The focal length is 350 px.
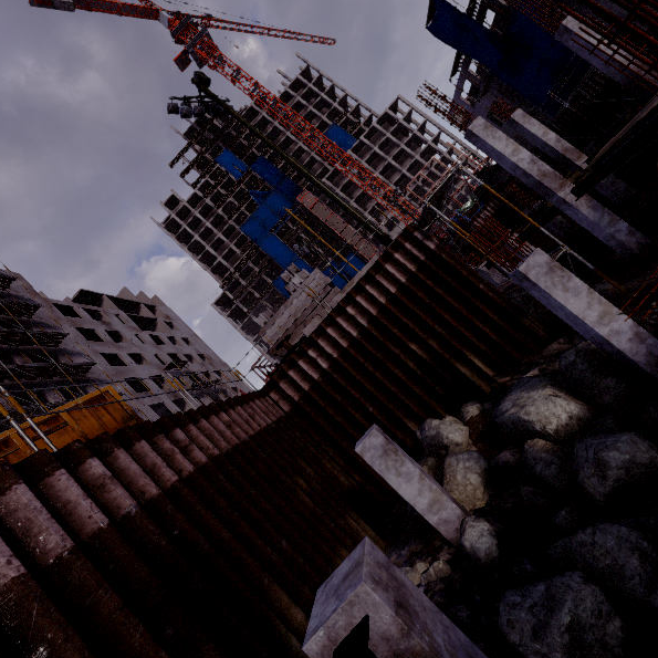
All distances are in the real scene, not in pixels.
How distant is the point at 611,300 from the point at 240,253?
76.0 meters

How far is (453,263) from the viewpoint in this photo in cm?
1185

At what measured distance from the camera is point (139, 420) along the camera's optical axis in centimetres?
779

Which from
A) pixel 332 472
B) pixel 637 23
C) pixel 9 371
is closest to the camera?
pixel 332 472

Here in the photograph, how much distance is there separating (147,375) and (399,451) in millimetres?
40909

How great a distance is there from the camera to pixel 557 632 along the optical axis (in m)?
4.11

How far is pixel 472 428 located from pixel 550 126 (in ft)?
95.2

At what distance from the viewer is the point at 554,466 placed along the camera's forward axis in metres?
6.85

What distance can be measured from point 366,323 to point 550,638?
8.98m

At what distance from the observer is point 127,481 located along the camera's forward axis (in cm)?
517

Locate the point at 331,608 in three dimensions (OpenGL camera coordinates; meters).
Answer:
(0.02, -1.92, -2.46)

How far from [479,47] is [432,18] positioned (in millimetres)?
6840

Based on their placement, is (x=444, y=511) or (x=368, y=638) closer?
(x=368, y=638)

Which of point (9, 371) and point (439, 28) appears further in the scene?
point (439, 28)

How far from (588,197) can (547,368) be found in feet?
21.3

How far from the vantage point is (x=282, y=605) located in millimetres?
5284

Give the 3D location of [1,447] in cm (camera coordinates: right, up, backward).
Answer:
(-565, -204, -632)

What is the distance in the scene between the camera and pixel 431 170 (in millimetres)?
72538

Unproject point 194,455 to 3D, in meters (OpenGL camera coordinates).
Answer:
(-2.50, -2.33, -6.69)

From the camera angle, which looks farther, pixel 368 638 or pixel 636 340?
pixel 636 340

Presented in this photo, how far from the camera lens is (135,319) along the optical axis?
177 feet

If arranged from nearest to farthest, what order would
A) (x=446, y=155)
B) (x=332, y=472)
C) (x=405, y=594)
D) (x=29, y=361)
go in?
(x=405, y=594), (x=332, y=472), (x=29, y=361), (x=446, y=155)

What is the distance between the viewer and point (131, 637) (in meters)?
3.55
